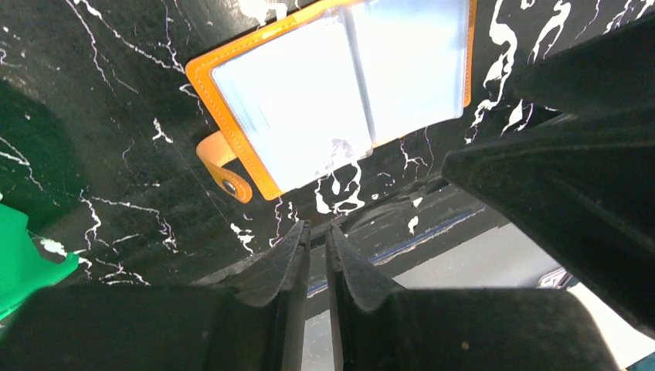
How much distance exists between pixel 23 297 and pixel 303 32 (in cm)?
17.4

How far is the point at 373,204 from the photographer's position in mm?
287

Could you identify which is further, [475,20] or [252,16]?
[475,20]

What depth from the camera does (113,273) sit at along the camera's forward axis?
0.755 feet

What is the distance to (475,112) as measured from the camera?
25.6cm

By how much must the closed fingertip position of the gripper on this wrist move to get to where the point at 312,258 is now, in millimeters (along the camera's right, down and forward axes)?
(-6, 47, 162)

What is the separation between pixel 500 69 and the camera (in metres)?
0.234

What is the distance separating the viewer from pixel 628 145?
0.082 meters

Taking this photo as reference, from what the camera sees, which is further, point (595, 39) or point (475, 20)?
point (475, 20)

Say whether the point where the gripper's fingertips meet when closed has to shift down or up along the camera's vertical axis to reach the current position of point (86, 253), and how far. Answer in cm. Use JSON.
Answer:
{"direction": "down", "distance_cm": 2.3}

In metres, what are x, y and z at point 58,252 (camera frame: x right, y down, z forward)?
(-0.161, 0.039, 0.201)

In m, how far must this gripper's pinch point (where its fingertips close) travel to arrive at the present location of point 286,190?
0.081

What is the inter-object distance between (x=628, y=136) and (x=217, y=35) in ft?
0.509

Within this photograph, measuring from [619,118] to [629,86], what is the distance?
0.244 ft

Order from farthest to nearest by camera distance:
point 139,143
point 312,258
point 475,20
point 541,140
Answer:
point 312,258 → point 475,20 → point 139,143 → point 541,140

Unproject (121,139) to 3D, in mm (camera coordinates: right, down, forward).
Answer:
(-102, -25, 170)

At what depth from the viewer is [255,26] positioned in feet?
0.517

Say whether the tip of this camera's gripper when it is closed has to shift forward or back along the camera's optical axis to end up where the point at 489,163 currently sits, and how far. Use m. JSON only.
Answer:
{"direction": "back", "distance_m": 0.034}

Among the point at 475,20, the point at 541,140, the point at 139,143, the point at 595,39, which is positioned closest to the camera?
the point at 541,140

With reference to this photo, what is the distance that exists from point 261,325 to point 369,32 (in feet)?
0.536

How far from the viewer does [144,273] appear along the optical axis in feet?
0.789

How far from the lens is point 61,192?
0.579 feet

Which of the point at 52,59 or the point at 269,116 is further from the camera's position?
the point at 269,116

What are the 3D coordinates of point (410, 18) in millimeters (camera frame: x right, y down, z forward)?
(47, -90, 174)

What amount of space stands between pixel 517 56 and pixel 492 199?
0.166 metres

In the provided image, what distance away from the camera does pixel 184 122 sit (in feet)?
0.577

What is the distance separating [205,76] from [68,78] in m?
0.057
